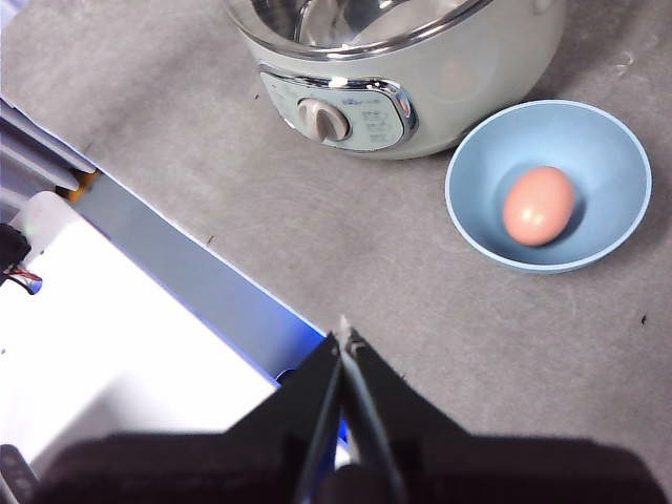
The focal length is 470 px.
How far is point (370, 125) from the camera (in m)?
0.329
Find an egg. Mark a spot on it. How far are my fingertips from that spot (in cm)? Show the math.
Where the fingertips would meet: at (343, 341), depth ~ 13.4 cm
Egg: at (538, 206), depth ~ 31.5 cm
Forward = object depth - fingertip depth = 31.5 - 13.4 = 18.1 cm
Right of the fingertips ~ 12.9 cm
Down from the fingertips ~ -5.5 cm
Straight-line distance = sqrt(forward**2 + right**2 + down**2) = sqrt(18.1**2 + 12.9**2 + (-5.5)**2) = 22.9 cm
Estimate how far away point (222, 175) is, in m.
0.461
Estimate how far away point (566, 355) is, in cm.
31.2
